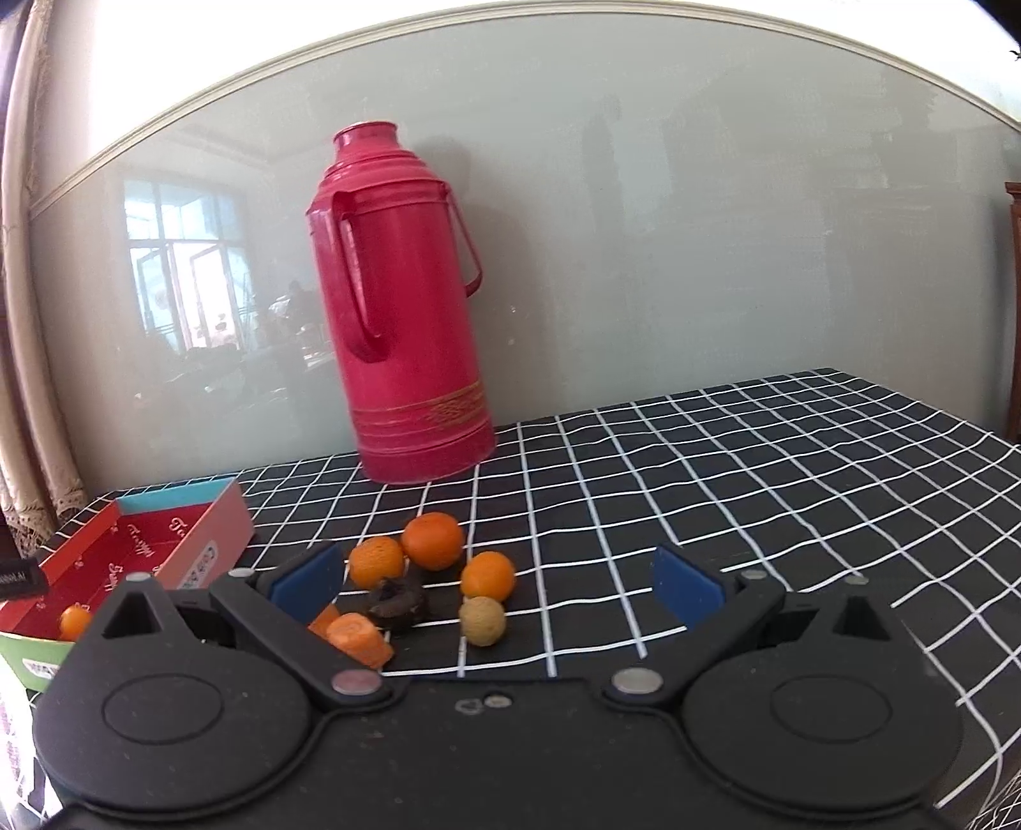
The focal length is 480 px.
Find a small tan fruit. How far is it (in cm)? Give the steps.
Pixel: (484, 620)
Edge pixels: (461, 625), (505, 616)
Span in the image = sqrt((505 - 461)^2 + (625 - 616)^2) = 45 px
Physical span ≈ 2.3 cm
Depth = focal length * physical span / span in the image = 480 * 2.3 / 45 = 24.5 cm
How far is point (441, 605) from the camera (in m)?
0.275
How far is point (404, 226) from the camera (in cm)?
38.7
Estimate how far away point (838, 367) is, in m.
0.573
